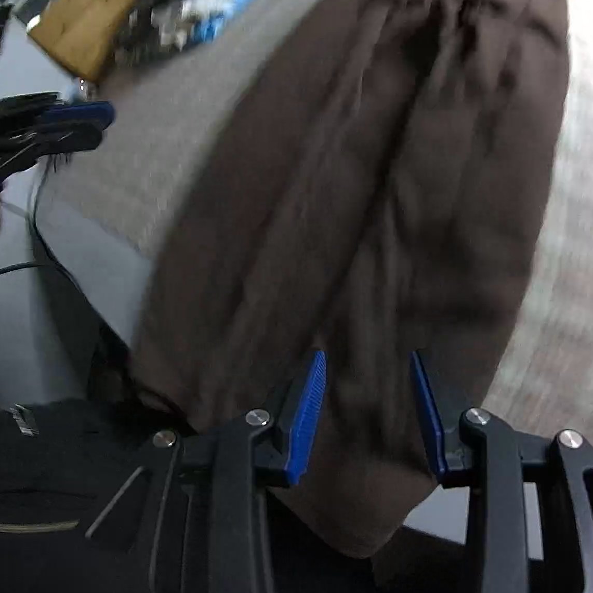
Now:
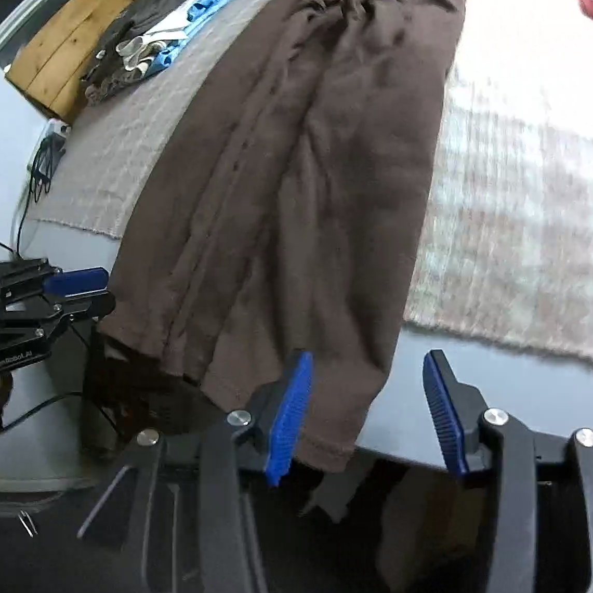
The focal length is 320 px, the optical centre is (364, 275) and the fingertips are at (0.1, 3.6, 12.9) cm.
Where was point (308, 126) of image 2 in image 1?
[394, 176]
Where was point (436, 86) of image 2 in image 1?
[544, 161]
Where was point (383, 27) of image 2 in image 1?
[487, 57]
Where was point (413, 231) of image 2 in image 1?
[497, 349]
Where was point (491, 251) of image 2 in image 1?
[563, 372]
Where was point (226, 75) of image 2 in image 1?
[286, 73]
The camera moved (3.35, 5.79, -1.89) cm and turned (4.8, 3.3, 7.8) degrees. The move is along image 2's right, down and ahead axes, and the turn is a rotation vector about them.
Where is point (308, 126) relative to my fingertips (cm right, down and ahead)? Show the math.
Match in image 1: (394, 176)
Lens distortion: too large to triangulate
Estimated depth ≈ 18.6 cm
Right of the camera ≈ -3.5 cm
Down from the camera ≈ -9.5 cm
From the fingertips = (right, down, depth) − fingertips = (-3.5, -9.5, 18.6) − (0.1, 3.6, 12.9) = (-3.6, -13.1, 5.7) cm
If I closed now, would that point be between the fingertips? no
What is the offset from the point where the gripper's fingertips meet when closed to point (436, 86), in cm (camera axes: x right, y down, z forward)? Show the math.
Match in image 1: (544, 161)
Lens distortion: too large to triangulate
Estimated depth ≈ 17.6 cm
Right of the camera ≈ 4.6 cm
Down from the camera ≈ -12.1 cm
From the fingertips = (right, down, depth) − fingertips = (4.6, -12.1, 17.6) − (0.1, 3.6, 12.9) = (4.5, -15.7, 4.7) cm
If I closed now, would that point be between the fingertips? no
